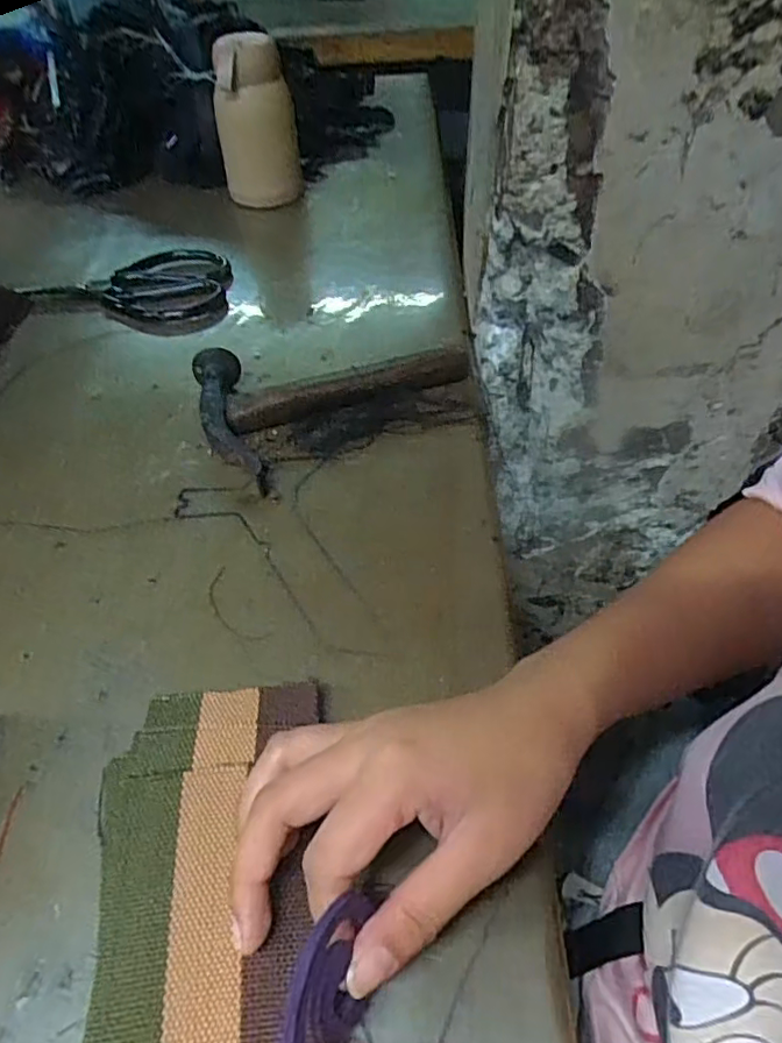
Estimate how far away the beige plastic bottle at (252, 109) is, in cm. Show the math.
Endpoints: (244, 31), (266, 209)
True span ≈ 17.0 cm
Span in the image = √((266 - 244)² + (209 - 31)²) = 179 px
Focal length ≈ 650 px
Distance from the camera = focal length × true span / span in the image = 650 × 17.0 / 179 = 61.7 cm
